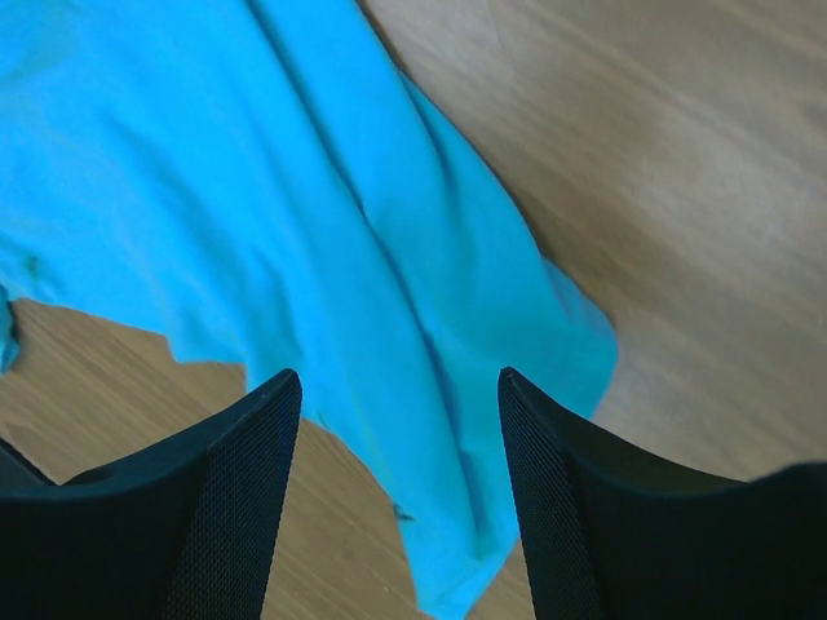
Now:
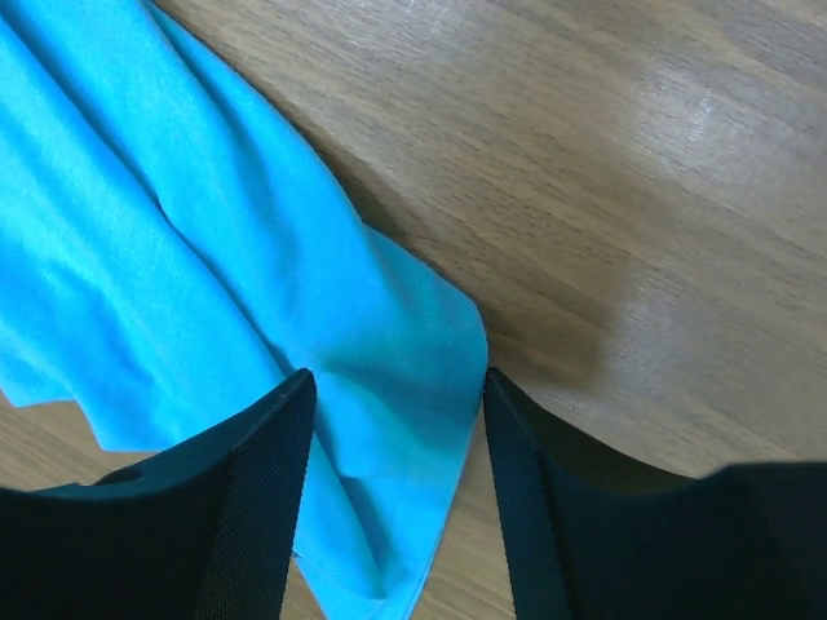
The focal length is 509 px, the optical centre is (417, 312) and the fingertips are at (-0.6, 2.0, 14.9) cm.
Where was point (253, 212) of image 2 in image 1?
[444, 224]
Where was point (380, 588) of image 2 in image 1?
[478, 550]
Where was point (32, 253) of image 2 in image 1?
[236, 237]
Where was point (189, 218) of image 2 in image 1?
[384, 222]
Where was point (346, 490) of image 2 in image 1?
[461, 462]
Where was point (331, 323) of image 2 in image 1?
[488, 319]
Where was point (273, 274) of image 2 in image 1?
[449, 274]
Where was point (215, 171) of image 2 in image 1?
[419, 189]
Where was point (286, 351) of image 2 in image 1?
[435, 337]
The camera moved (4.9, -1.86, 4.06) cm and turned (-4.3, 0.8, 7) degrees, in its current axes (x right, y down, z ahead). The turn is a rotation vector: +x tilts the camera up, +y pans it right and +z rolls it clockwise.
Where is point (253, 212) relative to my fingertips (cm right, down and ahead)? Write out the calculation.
Match in image 1: (444, 224)
Lens distortion: small
Corrected for the turn = (444, 224) rotated by (4.3, -0.8, -7) degrees = (424, 182)
Shift in x = 424 − 253 = 171 px
Pixels from centre = 424 − 417 = 7 px
Depth = (focal length × move right − pixels from centre × move ahead) ÷ shift = (509 × 4.9 − 7 × 4.06) ÷ 171 = (2494.1 − 28.42) ÷ 171 = 2465.68 ÷ 171 = 14.4 cm
Right of the camera = (x − centre x) × depth ÷ focal length = (253 − 417) × 14.4 ÷ 509 = -4.6 cm
Down from the camera = (y − centre y) × depth ÷ focal length = (212 − 312) × 14.4 ÷ 509 = -2.8 cm
From the fingertips = (right, down, depth) − fingertips = (-4.6, -2.8, 14.4) − (-0.6, 2.0, 14.9) = (-4.0, -4.8, -0.5) cm
Is that point where the fingertips would close? no
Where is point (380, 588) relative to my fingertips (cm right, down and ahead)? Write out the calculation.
Match in image 1: (478, 550)
Lens distortion: small
Corrected for the turn = (478, 550) rotated by (4.3, -0.8, -7) degrees = (494, 496)
Shift in x = 494 − 380 = 114 px
Pixels from centre = 494 − 417 = 77 px
Depth = (focal length × move right − pixels from centre × move ahead) ÷ shift = (509 × 4.9 − 77 × 4.06) ÷ 114 = (2494.1 − 312.62) ÷ 114 = 2181.48 ÷ 114 = 19.1 cm
Right of the camera = (x − centre x) × depth ÷ focal length = (380 − 417) × 19.1 ÷ 509 = -1.4 cm
Down from the camera = (y − centre y) × depth ÷ focal length = (588 − 312) × 19.1 ÷ 509 = 10.4 cm
From the fingertips = (right, down, depth) − fingertips = (-1.4, 10.4, 19.1) − (-0.6, 2.0, 14.9) = (-0.8, 8.4, 4.2) cm
Is that point where the fingertips would close? no
